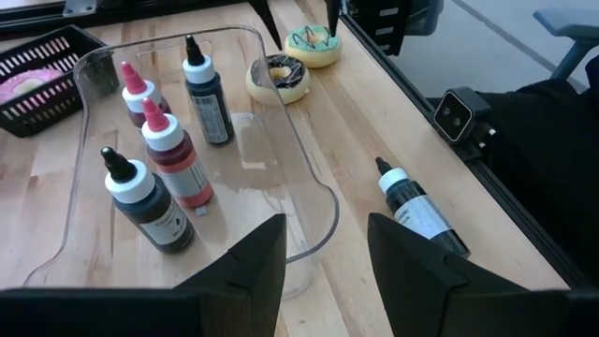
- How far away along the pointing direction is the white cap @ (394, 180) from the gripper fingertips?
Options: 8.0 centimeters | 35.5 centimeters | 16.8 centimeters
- 16.8 centimeters
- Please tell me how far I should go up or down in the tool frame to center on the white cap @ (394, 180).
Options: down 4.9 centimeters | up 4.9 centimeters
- down 4.9 centimeters
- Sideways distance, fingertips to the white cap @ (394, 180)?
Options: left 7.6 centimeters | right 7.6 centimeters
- right 7.6 centimeters
